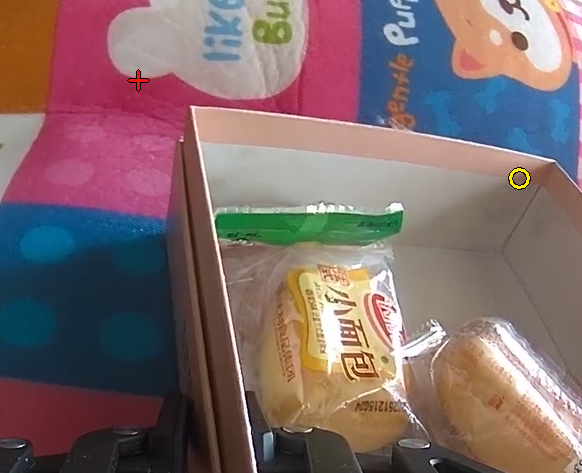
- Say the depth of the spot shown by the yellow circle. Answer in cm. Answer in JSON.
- {"value_cm": 26.5}
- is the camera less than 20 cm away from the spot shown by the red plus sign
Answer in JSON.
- {"value": false}
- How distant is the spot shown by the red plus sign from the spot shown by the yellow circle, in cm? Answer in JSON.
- {"value_cm": 23.1}
